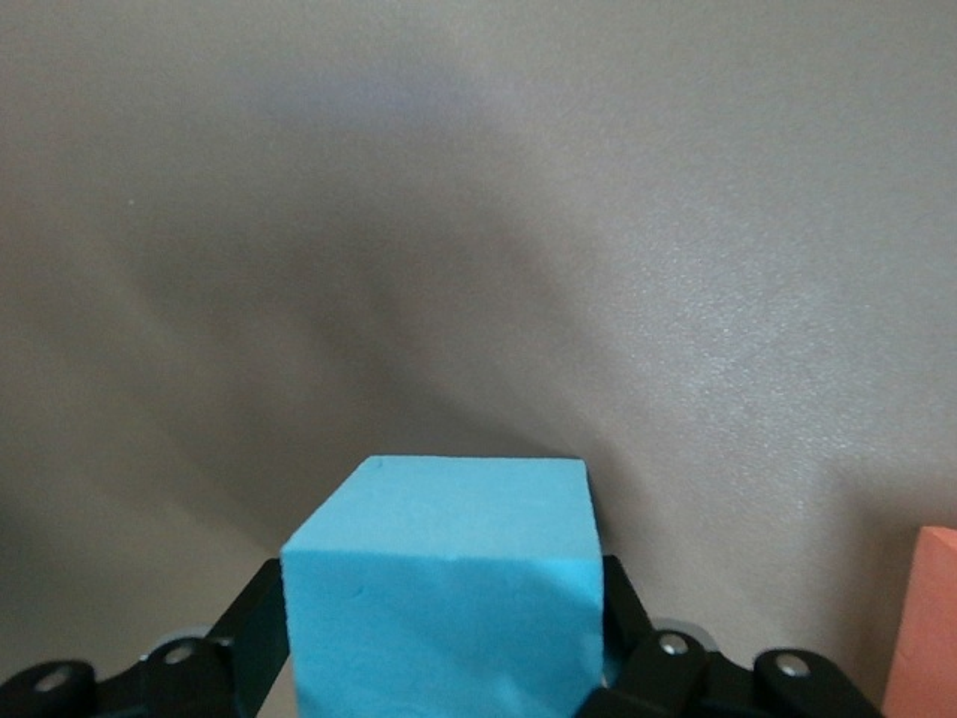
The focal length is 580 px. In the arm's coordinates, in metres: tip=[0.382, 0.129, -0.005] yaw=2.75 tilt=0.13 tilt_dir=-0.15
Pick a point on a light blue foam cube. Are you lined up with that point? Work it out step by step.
Light blue foam cube: pixel (443, 576)
Spot straight below the gripper: (444, 570)
Gap right in the picture ≈ 0.012 m
Gap up in the picture ≈ 0.032 m
Picture right, in the arm's axes = (cos(yaw), sin(yaw)) = (cos(2.75), sin(2.75)) = (-0.924, 0.382)
Picture up, in the arm's axes = (-sin(yaw), cos(yaw)) = (-0.382, -0.924)
Move = gap right × picture right + gap up × picture up = 0.012 × (-0.924, 0.382) + 0.032 × (-0.382, -0.924) = (-0.023, -0.025) m
Goal = tip + move = (0.382, 0.129) + (-0.023, -0.025) = (0.359, 0.104) m
Distance to move = √((-0.023)² + (-0.025)²) = 0.034 m
Lined up (within 0.02 m)? 0.034 ≥ 0.02, so no
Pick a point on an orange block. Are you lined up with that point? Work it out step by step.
Orange block: pixel (921, 687)
Spot straight below the gripper: (444, 570)
Gap right in the picture ≈ 0.121 m
Gap up in the picture ≈ -0.019 m
Picture right, in the arm's axes = (cos(yaw), sin(yaw)) = (cos(2.75), sin(2.75)) = (-0.924, 0.382)
Picture up, in the arm's axes = (-sin(yaw), cos(yaw)) = (-0.382, -0.924)
Move = gap right × picture right + gap up × picture up = 0.121 × (-0.924, 0.382) + (-0.019) × (-0.382, -0.924) = (-0.105, 0.064) m
Goal = tip + move = (0.382, 0.129) + (-0.105, 0.064) = (0.277, 0.193) m
Distance to move = √((-0.105)² + 0.064²) = 0.123 m
Lined up (within 0.02 m)? 0.123 ≥ 0.02, so no
